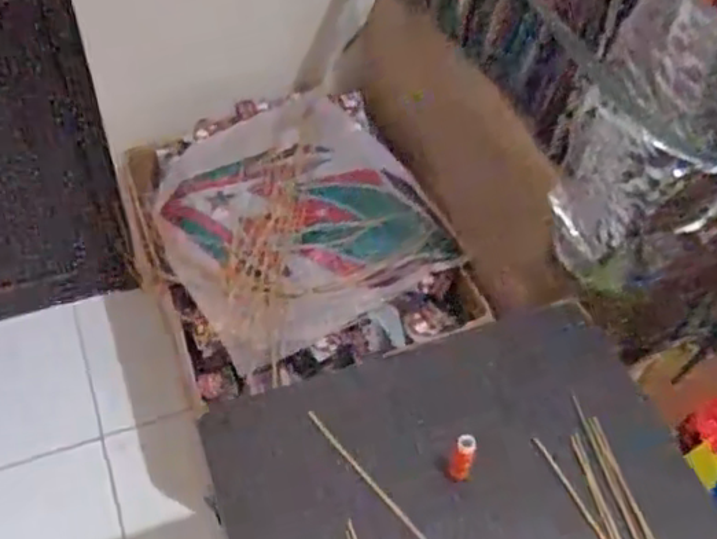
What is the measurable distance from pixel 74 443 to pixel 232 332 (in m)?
0.57

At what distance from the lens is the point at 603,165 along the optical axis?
34.96 inches

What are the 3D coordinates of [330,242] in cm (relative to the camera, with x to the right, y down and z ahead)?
(-4.4, -4.0, 120.9)

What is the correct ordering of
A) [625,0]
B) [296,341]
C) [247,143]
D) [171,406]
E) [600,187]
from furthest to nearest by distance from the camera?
1. [171,406]
2. [247,143]
3. [296,341]
4. [600,187]
5. [625,0]

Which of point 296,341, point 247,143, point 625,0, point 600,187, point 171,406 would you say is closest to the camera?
point 625,0

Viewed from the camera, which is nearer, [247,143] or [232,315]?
[232,315]

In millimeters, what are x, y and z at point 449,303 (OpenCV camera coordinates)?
(133, 50, 1222)

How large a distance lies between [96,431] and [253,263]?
0.58 metres

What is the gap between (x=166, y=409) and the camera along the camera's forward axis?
1523mm

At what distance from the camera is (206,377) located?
1.15 m

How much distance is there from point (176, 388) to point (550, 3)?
0.98m

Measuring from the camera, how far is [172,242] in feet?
3.96

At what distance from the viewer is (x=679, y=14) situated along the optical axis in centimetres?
68.7

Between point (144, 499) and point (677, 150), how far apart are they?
1115 mm

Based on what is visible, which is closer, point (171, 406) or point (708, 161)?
point (708, 161)

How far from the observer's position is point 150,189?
137.2 cm

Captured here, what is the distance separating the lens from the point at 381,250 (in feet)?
3.96

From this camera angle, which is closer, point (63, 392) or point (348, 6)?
point (348, 6)

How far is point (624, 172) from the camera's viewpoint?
0.87 metres

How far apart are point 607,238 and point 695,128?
0.17 m

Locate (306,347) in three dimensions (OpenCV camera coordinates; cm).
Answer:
(-7.5, 11.0, 115.5)

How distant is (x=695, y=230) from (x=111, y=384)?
1.09 metres

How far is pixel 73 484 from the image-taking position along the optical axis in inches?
58.77
